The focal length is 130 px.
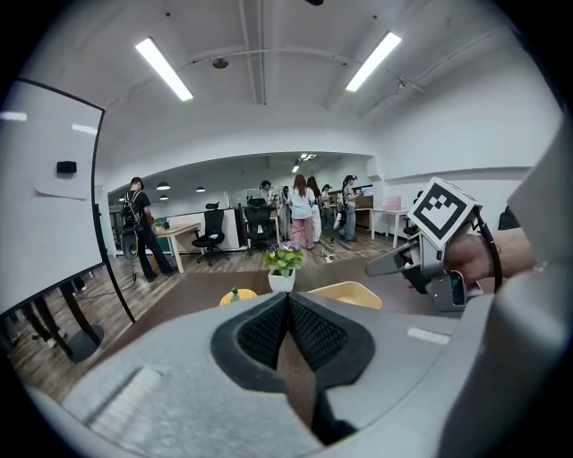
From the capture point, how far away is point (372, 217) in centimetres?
296.4

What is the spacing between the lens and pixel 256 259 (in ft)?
8.21

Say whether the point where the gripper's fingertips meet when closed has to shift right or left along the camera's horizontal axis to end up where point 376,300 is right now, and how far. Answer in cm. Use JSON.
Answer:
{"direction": "right", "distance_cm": 18.3}

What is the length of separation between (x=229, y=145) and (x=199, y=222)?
1.85 meters

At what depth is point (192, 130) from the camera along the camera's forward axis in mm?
2361

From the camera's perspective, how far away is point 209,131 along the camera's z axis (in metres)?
2.44

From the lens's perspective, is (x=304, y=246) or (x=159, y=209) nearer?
(x=304, y=246)

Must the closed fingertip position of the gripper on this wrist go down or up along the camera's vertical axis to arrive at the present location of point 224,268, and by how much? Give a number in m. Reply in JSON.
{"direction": "down", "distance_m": 0.670}

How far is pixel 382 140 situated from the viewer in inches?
101.51

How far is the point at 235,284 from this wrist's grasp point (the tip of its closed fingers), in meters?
0.41

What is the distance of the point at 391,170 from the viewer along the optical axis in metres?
2.58

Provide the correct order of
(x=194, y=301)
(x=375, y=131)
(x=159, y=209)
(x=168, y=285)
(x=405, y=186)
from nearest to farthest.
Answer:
(x=194, y=301)
(x=168, y=285)
(x=405, y=186)
(x=375, y=131)
(x=159, y=209)

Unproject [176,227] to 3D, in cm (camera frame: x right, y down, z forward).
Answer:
(-211.8, 0.1, 221.6)

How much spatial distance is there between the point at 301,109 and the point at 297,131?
601mm

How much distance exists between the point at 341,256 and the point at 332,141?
8.479 ft

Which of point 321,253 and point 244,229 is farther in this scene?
point 244,229

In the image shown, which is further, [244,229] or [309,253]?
[244,229]

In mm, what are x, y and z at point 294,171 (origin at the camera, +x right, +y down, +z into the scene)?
(342, -2214, 5037)

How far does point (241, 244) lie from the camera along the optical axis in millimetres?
3036

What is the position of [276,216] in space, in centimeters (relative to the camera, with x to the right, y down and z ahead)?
(-21.5, -25.2, 313.0)

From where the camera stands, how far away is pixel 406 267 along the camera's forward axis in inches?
5.65

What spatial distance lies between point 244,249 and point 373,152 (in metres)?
4.06

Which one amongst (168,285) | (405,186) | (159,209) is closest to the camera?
(168,285)

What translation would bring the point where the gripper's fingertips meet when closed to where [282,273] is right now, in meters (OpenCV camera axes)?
(-0.015, 0.063, 0.222)

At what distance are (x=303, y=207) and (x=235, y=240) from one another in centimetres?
164.3

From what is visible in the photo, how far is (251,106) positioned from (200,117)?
4.033 ft

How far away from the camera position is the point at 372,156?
9.626 ft
